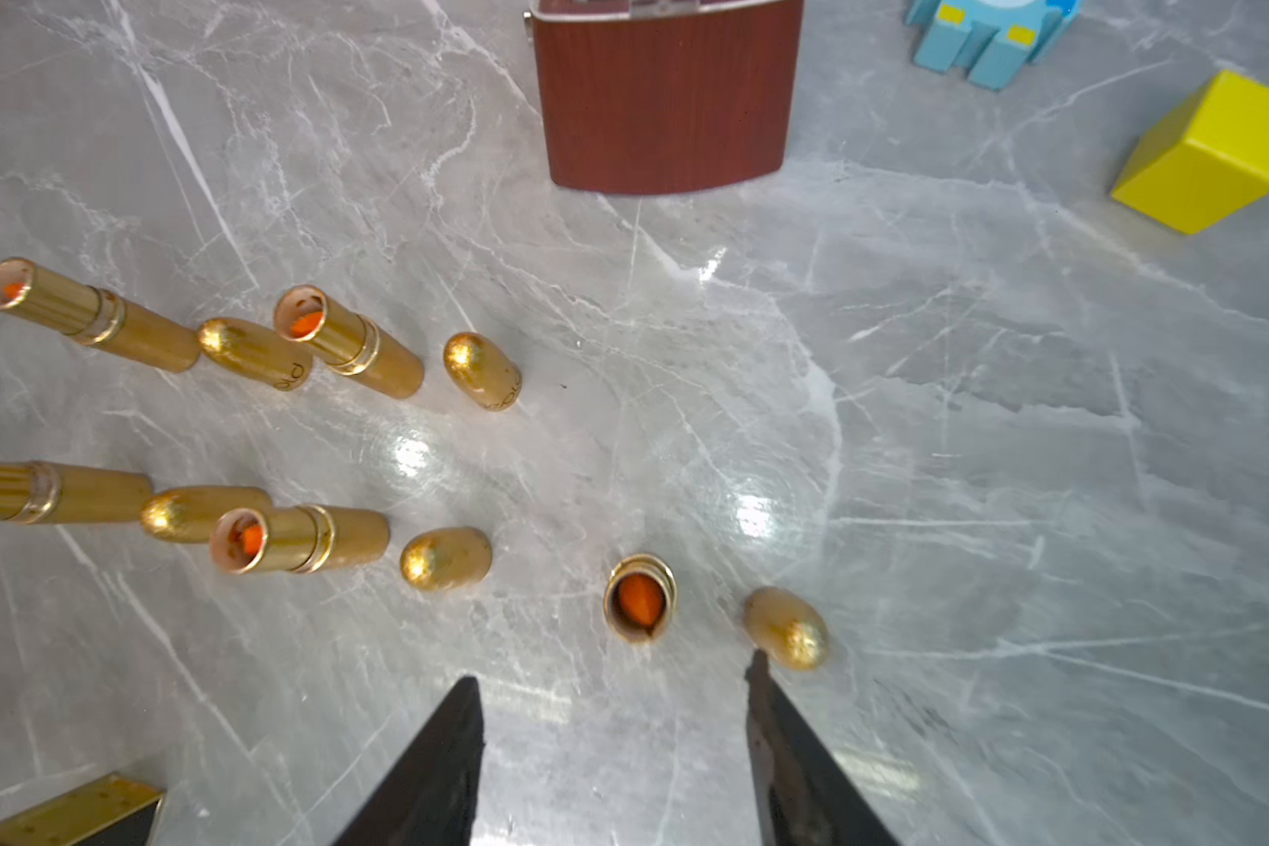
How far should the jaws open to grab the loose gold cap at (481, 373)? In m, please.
0.018m
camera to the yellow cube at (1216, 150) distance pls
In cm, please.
16.0cm
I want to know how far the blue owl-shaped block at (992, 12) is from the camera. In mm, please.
190mm
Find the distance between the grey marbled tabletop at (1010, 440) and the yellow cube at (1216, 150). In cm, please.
10.2cm
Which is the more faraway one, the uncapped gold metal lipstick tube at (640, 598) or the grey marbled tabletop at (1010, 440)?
The grey marbled tabletop
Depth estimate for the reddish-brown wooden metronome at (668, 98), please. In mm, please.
177mm
